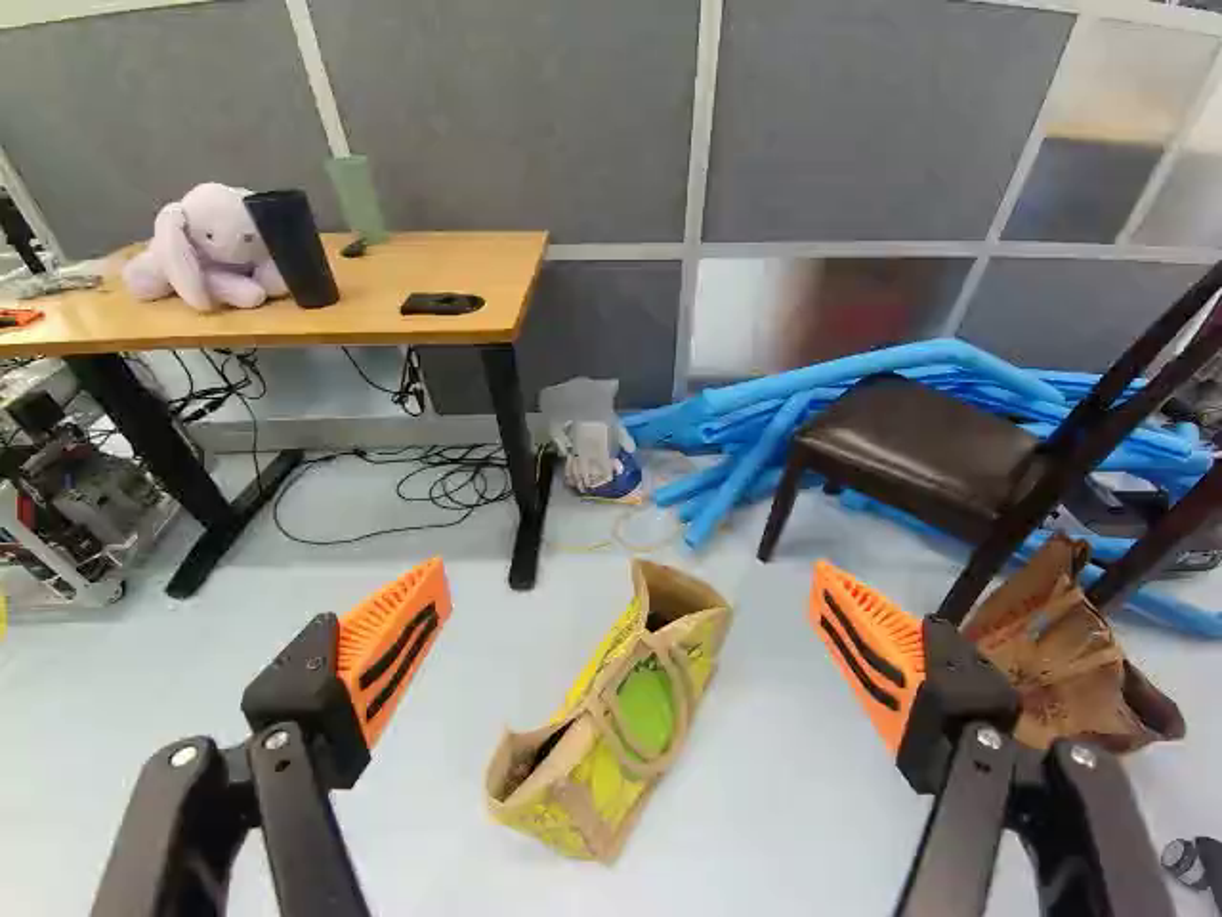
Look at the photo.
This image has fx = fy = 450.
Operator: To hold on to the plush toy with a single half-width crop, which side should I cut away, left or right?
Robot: Right.
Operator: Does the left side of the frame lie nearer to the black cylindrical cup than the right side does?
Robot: Yes.
